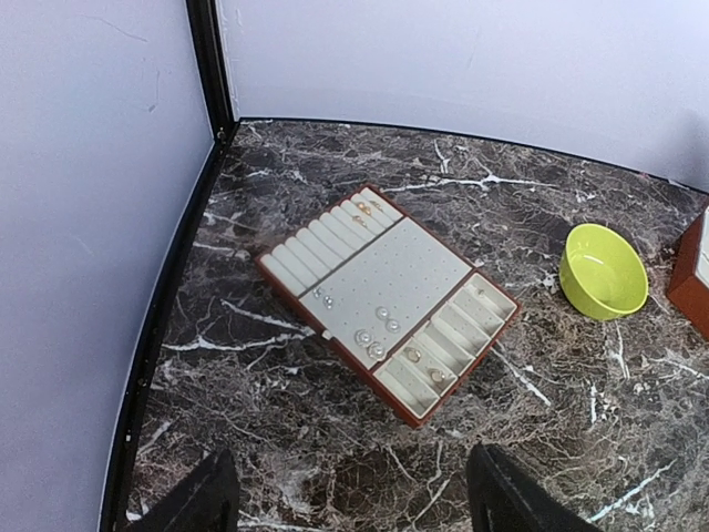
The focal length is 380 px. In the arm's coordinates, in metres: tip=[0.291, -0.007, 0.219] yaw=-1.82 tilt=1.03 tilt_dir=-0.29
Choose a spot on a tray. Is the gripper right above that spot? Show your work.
Tray: at (399, 266)
Going straight down, the gripper lands at: (333, 489)
Gap right in the image ≈ 0.059 m
Gap up in the image ≈ 0.197 m
Image right, in the arm's axes = (cos(yaw), sin(yaw)) = (cos(-1.82), sin(-1.82)) = (-0.247, -0.969)
Image up, in the arm's axes = (-sin(yaw), cos(yaw)) = (0.969, -0.247)
Move = gap right × image right + gap up × image up = 0.059 × (-0.247, -0.969) + 0.197 × (0.969, -0.247) = (0.176, -0.106) m
Goal = tip + move = (0.291, -0.007) + (0.176, -0.106) = (0.467, -0.113) m
Distance to move = √(0.176² + (-0.106)²) = 0.205 m
Lined up (within 0.02 m)? 0.205 ≥ 0.02, so no
